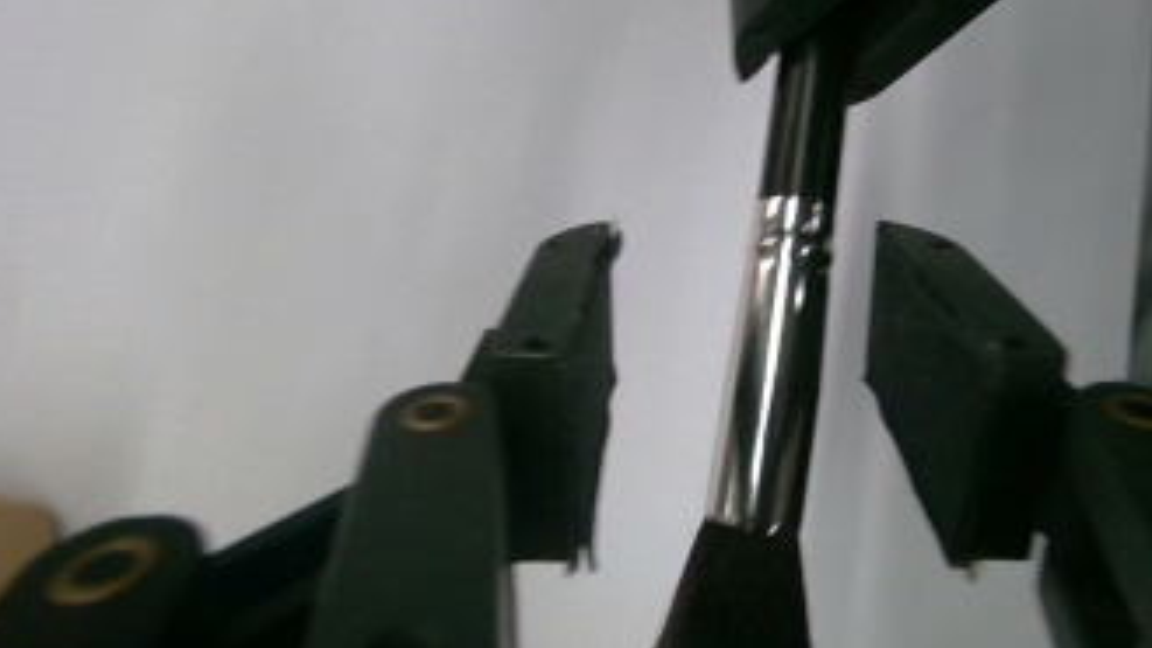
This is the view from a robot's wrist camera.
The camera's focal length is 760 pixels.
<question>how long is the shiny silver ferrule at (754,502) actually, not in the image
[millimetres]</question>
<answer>44 mm</answer>
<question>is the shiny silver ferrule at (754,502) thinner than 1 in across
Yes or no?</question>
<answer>yes</answer>
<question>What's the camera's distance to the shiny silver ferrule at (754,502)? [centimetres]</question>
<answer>10.0 cm</answer>
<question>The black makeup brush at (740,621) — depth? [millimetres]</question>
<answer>94 mm</answer>
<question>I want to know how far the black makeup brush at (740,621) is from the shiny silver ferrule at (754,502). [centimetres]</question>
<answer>1.4 cm</answer>
